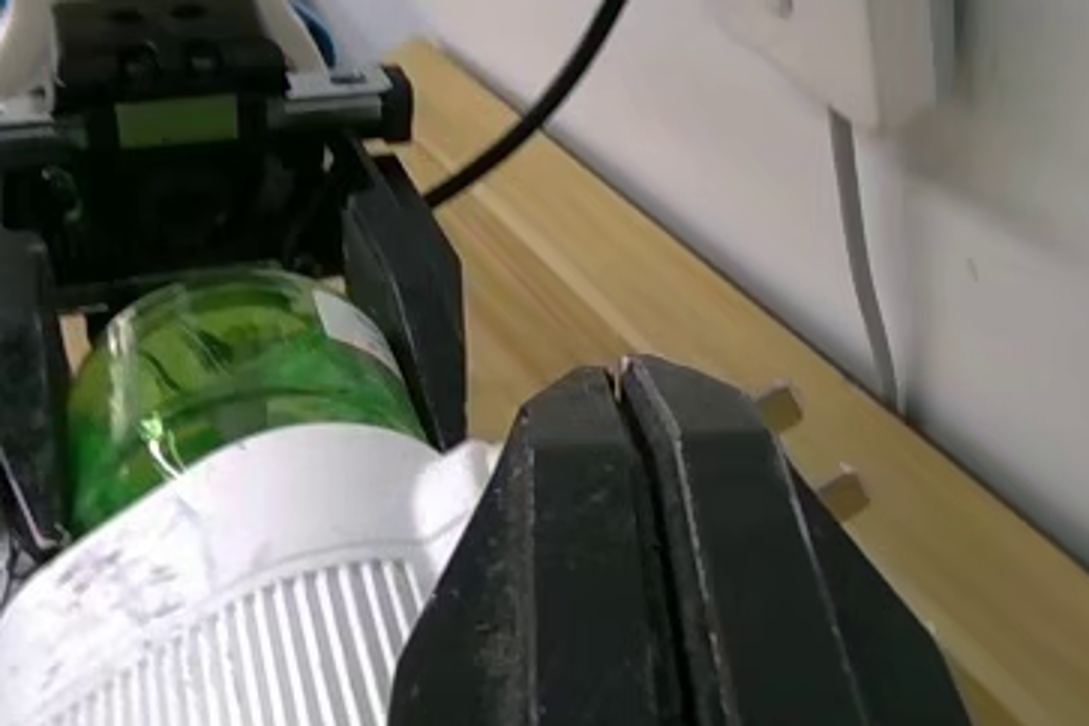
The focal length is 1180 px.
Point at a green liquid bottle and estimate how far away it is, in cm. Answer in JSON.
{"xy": [172, 385], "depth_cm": 14.3}
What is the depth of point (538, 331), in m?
0.568
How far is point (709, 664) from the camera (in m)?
0.063
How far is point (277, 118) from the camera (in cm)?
19.2
